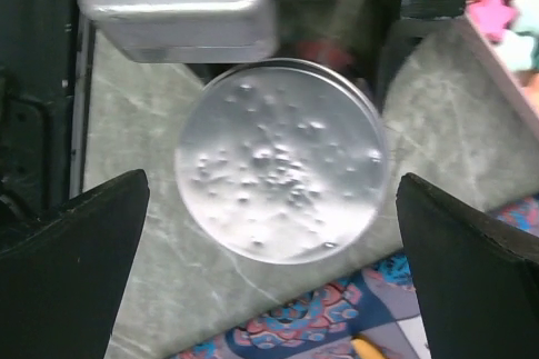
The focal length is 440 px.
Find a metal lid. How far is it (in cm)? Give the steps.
Pixel: (281, 163)
Opposite edges: (192, 115), (378, 209)
Apparent size = sqrt((378 - 192)^2 + (209 - 115)^2) = 208 px
Real size: about 8.0 cm
Distance from the camera = focal length * real size / apparent size = 440 * 8.0 / 208 = 16.9 cm
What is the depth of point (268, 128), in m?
0.17
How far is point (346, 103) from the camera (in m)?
0.16
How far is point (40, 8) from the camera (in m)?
0.27
